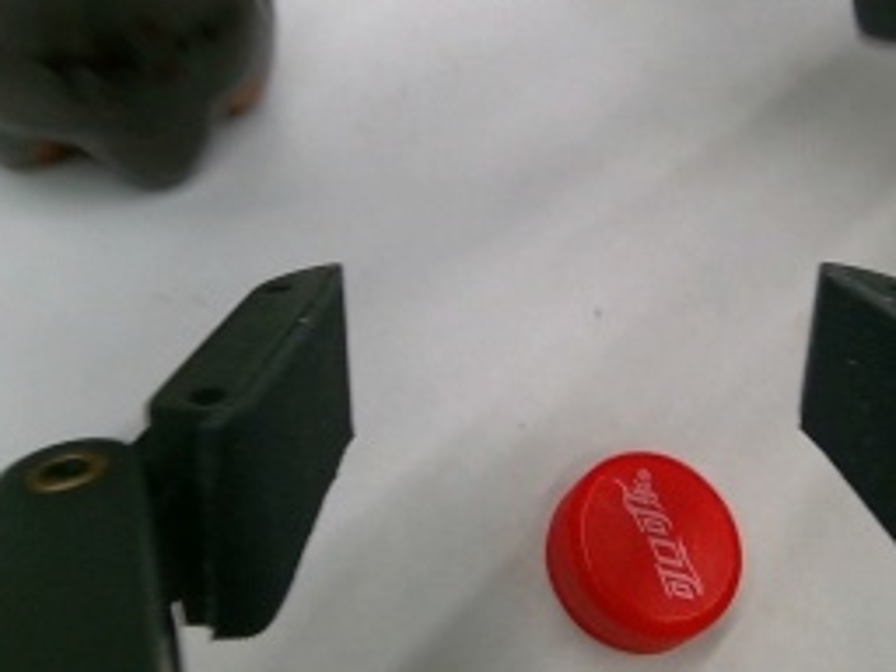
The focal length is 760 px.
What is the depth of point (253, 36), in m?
0.142
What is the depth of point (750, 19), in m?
0.221
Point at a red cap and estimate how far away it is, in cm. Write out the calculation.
Position in the image: (645, 554)
Edges: (574, 485), (713, 624)
Apparent span = √((713 - 574)² + (624 - 485)²) = 197 px
Physical span ≈ 3.0 cm
Distance from the camera = focal length · physical span / apparent span = 760 · 3.0 / 197 = 11.6 cm
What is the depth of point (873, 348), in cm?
8.6
